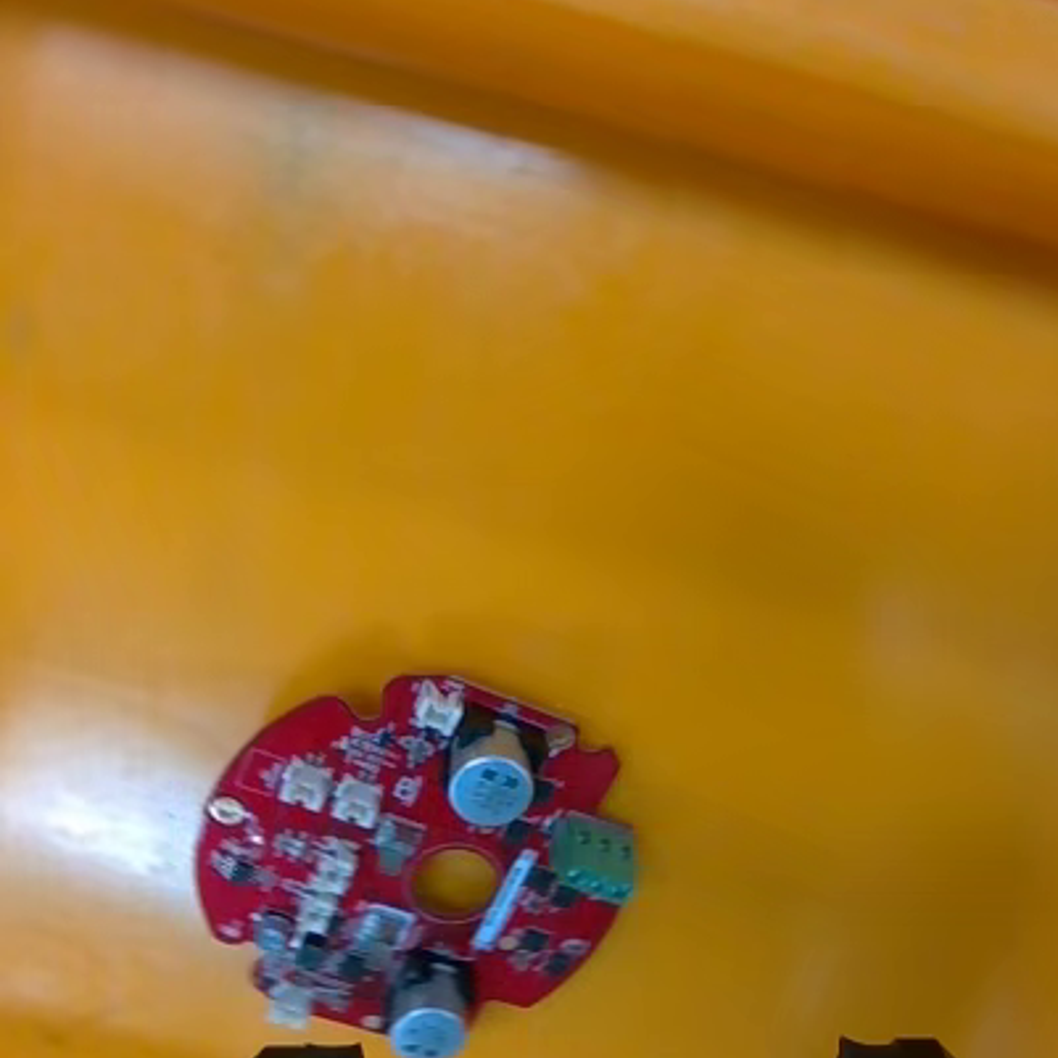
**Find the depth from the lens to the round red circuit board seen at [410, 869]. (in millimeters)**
221 millimeters or so.

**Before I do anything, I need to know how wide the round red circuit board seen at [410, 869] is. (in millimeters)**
The round red circuit board seen at [410, 869]: about 91 millimeters.

